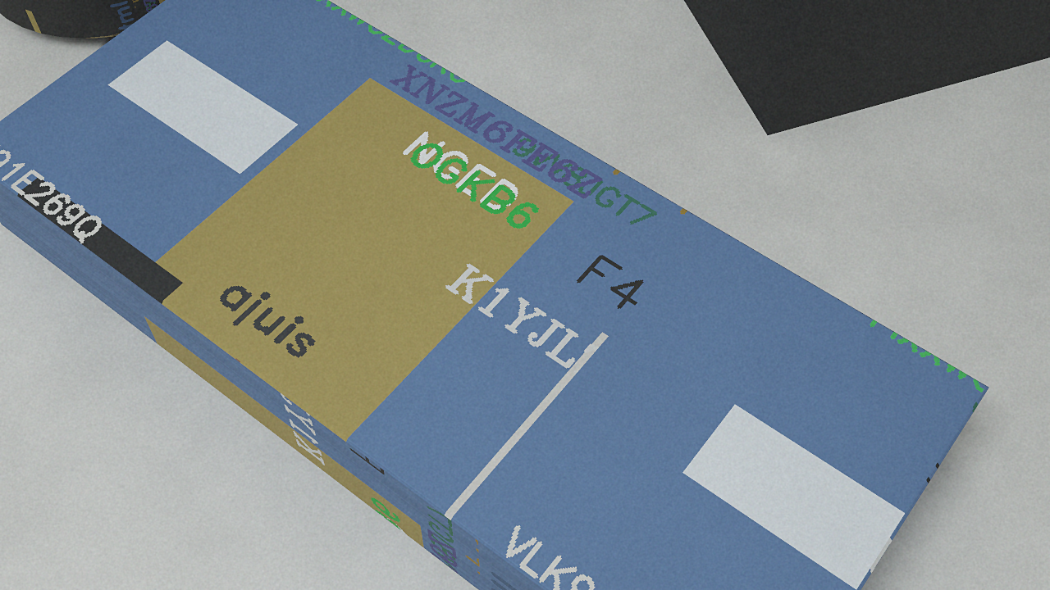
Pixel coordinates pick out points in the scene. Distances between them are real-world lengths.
- What's the straight distance from the point at (830, 497) over to the point at (773, 249)? No need to be exact. Say it as you would aloud.
- ten centimetres
- Range to the point at (773, 249)? No need to be exact. Say it as you would aloud.
- thirty-five centimetres
- Using depth, how far is the point at (182, 401) from the point at (698, 150)? No need to be exact. Say it as you would aloud.
- seventeen centimetres
